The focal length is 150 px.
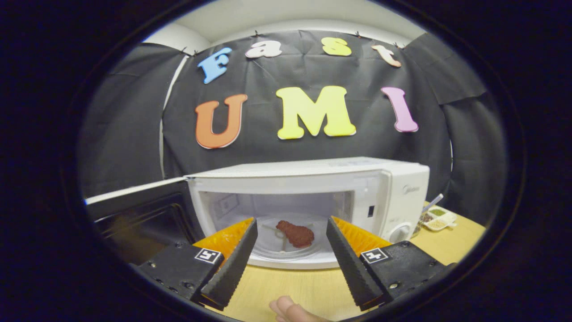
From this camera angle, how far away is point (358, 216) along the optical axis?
0.195 m

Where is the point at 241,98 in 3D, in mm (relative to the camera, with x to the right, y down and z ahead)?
(-234, -374, 619)

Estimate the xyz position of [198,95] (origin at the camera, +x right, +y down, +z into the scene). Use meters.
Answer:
(-0.484, -0.420, 0.575)

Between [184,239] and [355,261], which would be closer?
[355,261]

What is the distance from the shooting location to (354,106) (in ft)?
1.908

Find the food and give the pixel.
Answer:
(296, 233)

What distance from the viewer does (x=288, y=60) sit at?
618 millimetres

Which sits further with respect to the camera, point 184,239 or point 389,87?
point 389,87

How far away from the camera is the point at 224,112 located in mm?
612

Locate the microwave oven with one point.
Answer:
(313, 197)

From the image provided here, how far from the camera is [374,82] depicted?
0.551 metres

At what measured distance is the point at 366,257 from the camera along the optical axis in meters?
0.062

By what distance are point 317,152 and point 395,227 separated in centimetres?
48.9

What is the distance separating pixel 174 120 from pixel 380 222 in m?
0.903

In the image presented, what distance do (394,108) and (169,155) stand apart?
3.886 feet

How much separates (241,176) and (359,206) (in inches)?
7.59

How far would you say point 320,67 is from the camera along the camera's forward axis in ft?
1.973

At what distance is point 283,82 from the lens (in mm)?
631

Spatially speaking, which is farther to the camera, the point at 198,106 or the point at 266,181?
the point at 198,106

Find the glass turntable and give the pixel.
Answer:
(272, 248)
